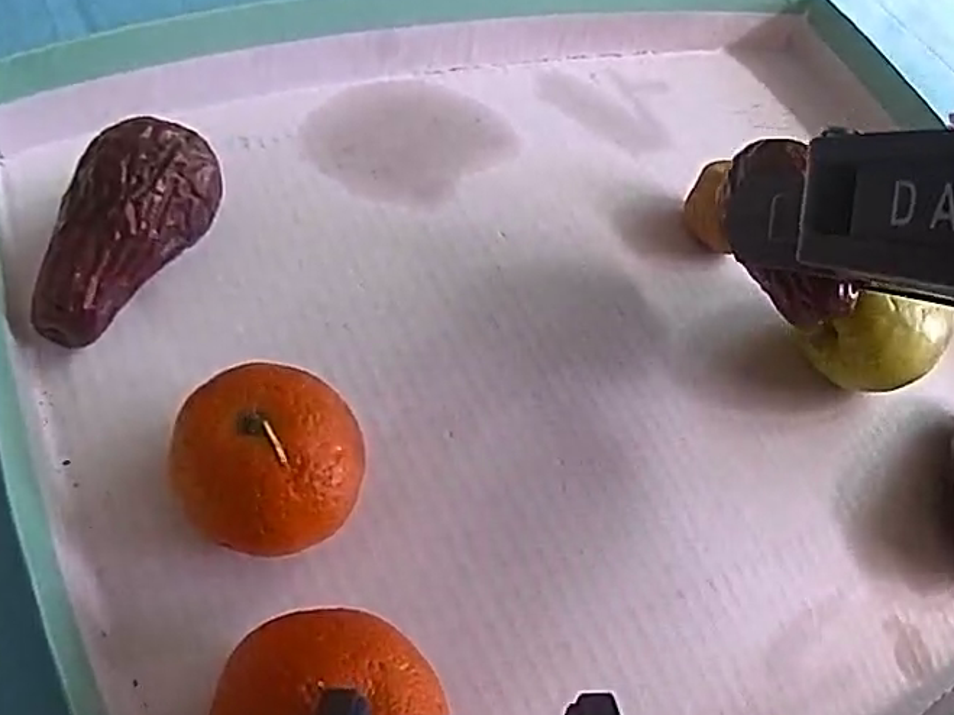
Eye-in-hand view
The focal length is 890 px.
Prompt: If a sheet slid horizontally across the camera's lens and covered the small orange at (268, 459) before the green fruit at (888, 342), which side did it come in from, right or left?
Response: Left

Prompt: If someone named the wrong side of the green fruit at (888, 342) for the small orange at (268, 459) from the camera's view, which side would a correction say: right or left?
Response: Left

